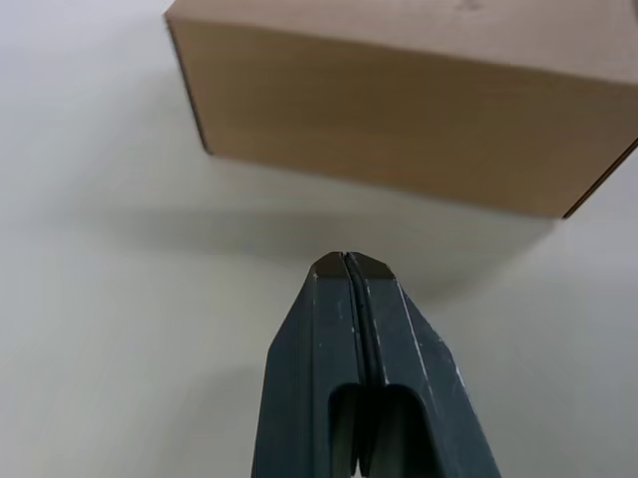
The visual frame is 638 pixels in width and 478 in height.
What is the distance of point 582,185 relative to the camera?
0.427 feet

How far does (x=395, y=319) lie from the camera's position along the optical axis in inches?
2.56

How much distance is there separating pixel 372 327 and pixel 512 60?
0.080 meters

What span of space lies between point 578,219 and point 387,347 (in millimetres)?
132

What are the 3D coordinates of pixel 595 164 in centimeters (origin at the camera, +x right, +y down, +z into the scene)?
(8.6, -2.3, 12.0)

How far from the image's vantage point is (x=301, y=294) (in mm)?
75

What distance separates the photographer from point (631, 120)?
0.103 m

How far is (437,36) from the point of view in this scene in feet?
0.334

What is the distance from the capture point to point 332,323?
6.4 centimetres

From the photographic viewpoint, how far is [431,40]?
0.101 metres

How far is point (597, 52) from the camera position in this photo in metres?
0.101

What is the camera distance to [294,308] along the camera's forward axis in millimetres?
73

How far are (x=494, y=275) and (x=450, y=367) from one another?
91mm

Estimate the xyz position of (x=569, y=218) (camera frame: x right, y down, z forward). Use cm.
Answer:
(9.8, -0.9, 15.2)

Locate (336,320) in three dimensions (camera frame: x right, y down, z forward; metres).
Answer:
(0.003, 0.013, 0.064)
